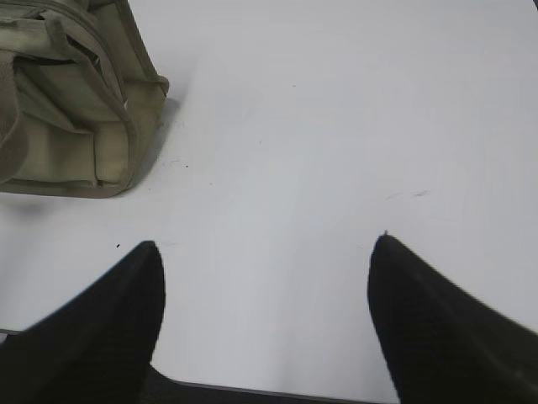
distance from fingertips to the bag @ 82,90:
28.6 centimetres
the zipper @ 82,23 left-right relation to gripper:
Left
camera depth of the zipper @ 82,23:
32.7 centimetres
